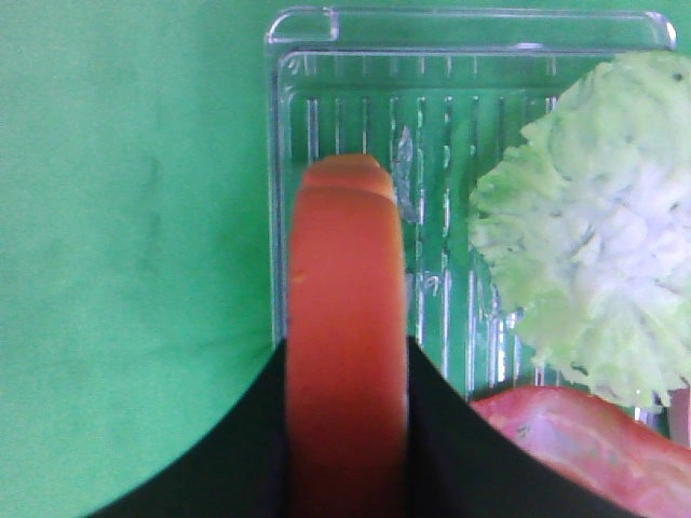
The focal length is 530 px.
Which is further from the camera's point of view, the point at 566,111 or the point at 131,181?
the point at 131,181

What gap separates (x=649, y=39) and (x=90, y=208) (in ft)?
0.772

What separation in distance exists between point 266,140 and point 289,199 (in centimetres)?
2.4

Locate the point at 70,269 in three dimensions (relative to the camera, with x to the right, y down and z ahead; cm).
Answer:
(-10.2, 1.3, 20.1)

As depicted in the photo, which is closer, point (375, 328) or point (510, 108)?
point (375, 328)

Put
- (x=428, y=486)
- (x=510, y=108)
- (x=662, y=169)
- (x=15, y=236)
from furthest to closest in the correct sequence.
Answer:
(x=510, y=108) > (x=15, y=236) > (x=662, y=169) > (x=428, y=486)

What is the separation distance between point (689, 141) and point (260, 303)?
16.1 cm

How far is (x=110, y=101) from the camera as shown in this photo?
196 mm

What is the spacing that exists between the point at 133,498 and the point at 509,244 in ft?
0.542

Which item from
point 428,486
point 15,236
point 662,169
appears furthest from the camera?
point 15,236

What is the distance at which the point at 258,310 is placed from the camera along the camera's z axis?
0.215m

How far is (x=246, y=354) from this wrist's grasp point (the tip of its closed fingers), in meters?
0.105

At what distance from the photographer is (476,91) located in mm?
215

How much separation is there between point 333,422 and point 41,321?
16.8cm

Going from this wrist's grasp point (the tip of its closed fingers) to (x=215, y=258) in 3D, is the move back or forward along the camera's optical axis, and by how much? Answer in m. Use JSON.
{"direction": "forward", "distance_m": 0.088}

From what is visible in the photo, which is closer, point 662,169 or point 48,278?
point 662,169

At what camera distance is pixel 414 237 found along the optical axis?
220mm

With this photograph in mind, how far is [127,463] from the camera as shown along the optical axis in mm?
215

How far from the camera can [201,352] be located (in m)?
0.213

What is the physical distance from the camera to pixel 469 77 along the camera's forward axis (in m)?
0.214

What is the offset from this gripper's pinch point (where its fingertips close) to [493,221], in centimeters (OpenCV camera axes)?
(5.7, -3.7, 8.2)

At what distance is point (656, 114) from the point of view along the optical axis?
171 millimetres

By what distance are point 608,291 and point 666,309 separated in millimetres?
19

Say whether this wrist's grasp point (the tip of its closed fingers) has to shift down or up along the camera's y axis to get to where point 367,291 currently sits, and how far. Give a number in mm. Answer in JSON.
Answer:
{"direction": "up", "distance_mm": 23}

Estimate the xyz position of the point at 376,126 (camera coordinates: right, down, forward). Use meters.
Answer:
(0.013, -0.043, 0.212)

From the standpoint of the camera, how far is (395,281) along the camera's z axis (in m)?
0.082

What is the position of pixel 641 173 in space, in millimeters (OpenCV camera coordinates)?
(96, -20, 174)
